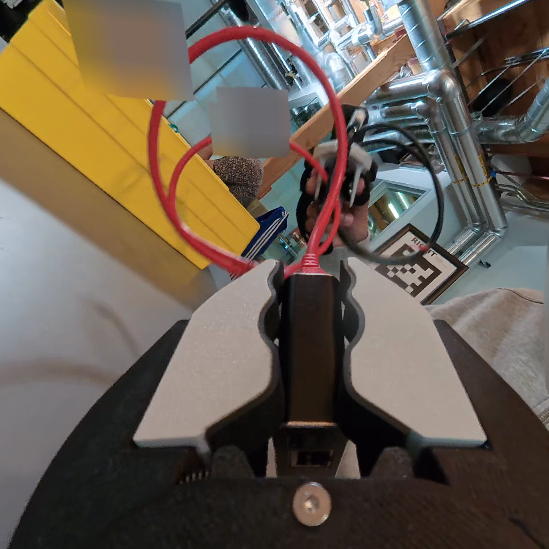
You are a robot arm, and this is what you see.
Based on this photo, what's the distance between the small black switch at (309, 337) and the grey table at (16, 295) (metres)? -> 0.14 metres
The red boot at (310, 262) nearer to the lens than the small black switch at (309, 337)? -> no
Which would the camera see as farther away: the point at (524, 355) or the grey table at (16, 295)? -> the point at (524, 355)
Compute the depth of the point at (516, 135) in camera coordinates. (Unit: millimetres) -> 2209 millimetres
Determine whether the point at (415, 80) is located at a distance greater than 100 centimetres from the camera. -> yes
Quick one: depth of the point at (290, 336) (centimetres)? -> 11 centimetres
